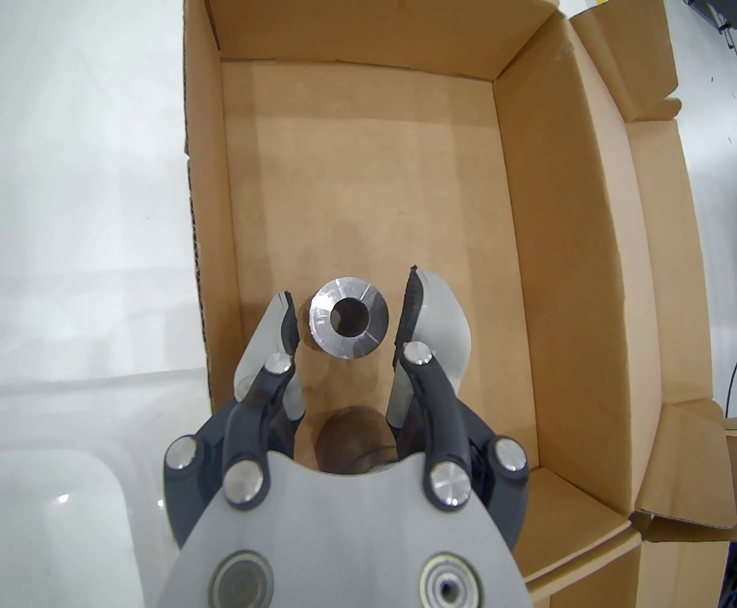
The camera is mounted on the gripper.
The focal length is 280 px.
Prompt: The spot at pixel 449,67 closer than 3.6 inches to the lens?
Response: no

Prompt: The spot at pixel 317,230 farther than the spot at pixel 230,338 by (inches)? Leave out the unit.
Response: 1.7

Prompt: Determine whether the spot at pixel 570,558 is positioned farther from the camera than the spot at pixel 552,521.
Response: no

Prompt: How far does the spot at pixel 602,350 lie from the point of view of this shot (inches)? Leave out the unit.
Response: 6.1

